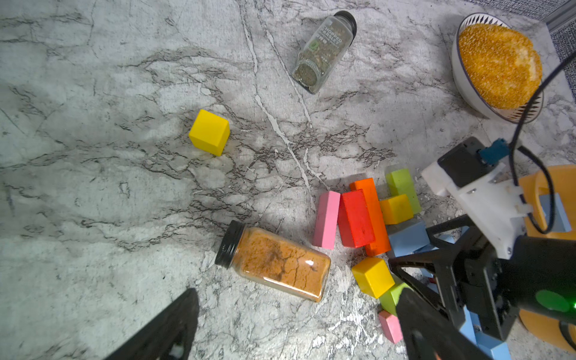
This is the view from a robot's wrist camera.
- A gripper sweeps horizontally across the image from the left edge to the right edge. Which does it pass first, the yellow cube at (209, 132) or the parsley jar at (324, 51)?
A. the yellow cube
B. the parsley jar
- A
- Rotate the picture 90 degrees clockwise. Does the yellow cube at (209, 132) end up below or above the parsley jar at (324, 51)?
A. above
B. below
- A
